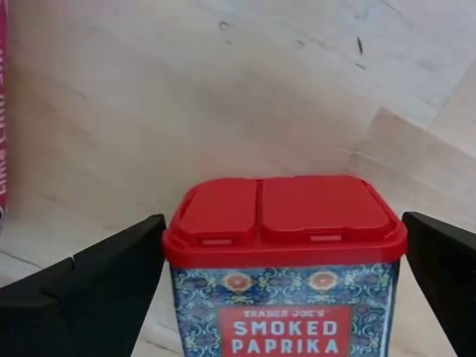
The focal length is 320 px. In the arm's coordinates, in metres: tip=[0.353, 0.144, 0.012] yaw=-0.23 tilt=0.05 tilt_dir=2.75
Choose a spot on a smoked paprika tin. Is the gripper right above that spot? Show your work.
Smoked paprika tin: pixel (285, 246)
Spot straight below the gripper: (293, 231)
Gap right in the image ≈ -0.003 m
Gap up in the image ≈ 0.010 m, after correcting for the viewing angle (in raw pixels, the point is below the landing spot)
Image right, in the arm's axes = (cos(yaw), sin(yaw)) = (cos(-0.23), sin(-0.23)) = (0.974, -0.228)
Image up, in the arm's axes = (-sin(yaw), cos(yaw)) = (0.228, 0.974)
Move = gap right · image right + gap up · image up = -0.003 · (0.974, -0.228) + 0.010 · (0.228, 0.974) = (-0.001, 0.010) m
Goal = tip + move = (0.353, 0.144) + (-0.001, 0.010) = (0.352, 0.154) m
Length of the move = √((-0.001)² + 0.010²) = 0.010 m
Lined up (within 0.02 m)? 0.010 < 0.02, so yes
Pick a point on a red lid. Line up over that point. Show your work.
Red lid: pixel (301, 221)
Spot straight below the gripper: (293, 231)
Gap right in the image ≈ 0.001 m
Gap up in the image ≈ 0.014 m
Image right, in the arm's axes = (cos(yaw), sin(yaw)) = (cos(-0.23), sin(-0.23)) = (0.974, -0.228)
Image up, in the arm's axes = (-sin(yaw), cos(yaw)) = (0.228, 0.974)
Move = gap right · image right + gap up · image up = 0.001 · (0.974, -0.228) + 0.014 · (0.228, 0.974) = (0.004, 0.013) m
Goal = tip + move = (0.353, 0.144) + (0.004, 0.013) = (0.357, 0.157) m
Length of the move = √(0.004² + 0.013²) = 0.014 m
Already lined up (within 0.02 m)? 0.014 < 0.02, so yes
